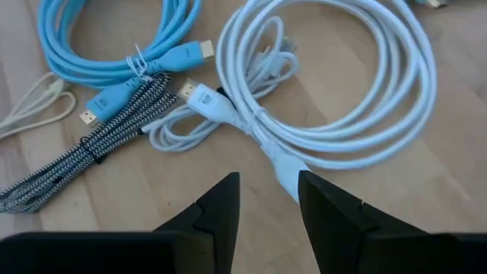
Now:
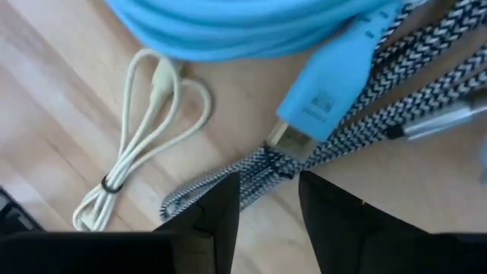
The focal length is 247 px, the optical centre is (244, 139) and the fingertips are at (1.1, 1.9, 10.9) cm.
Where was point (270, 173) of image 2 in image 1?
[84, 156]
